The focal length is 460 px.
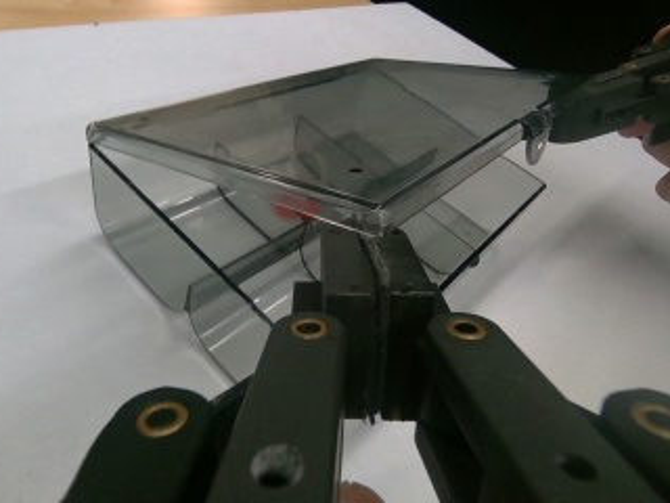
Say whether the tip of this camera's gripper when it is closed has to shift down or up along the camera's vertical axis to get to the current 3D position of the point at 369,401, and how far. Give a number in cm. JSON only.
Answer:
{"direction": "down", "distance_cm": 2.5}

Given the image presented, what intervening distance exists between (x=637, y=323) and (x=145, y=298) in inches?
10.23

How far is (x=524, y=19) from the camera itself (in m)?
0.88

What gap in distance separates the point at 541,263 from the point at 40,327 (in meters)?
0.25

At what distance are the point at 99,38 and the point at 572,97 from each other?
0.28 m

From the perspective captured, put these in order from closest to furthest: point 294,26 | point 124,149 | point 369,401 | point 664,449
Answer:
1. point 664,449
2. point 369,401
3. point 124,149
4. point 294,26

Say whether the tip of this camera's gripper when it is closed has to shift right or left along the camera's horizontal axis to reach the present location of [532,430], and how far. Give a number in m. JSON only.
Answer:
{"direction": "right", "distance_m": 0.019}

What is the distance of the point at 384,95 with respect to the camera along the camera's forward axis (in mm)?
218

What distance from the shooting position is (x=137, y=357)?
0.16 metres

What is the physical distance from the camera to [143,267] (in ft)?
0.55

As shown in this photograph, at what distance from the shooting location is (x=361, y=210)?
10.2 cm

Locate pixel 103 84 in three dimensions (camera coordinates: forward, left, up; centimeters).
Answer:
(25.8, 13.5, 9.7)

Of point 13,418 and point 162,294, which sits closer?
point 13,418

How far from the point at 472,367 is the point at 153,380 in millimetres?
122

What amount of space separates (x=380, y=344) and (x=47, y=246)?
0.505 feet

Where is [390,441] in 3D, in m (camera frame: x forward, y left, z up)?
(0.165, -0.020, -0.069)

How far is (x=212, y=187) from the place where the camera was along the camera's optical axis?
0.738 feet

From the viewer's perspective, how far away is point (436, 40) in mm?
491

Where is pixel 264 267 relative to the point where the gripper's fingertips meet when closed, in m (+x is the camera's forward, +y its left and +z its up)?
(0.084, 0.035, -0.005)

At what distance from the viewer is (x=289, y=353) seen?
0.220 ft

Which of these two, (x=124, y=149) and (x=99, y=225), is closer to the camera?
(x=124, y=149)

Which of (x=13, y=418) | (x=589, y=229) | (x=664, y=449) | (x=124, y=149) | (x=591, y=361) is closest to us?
(x=664, y=449)

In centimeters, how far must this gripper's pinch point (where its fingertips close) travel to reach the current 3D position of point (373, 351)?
3.5

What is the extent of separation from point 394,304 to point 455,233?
0.19 m

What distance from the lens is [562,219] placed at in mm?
315

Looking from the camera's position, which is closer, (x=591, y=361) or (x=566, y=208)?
(x=591, y=361)

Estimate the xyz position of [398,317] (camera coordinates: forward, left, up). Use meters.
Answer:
(0.080, -0.011, -0.012)
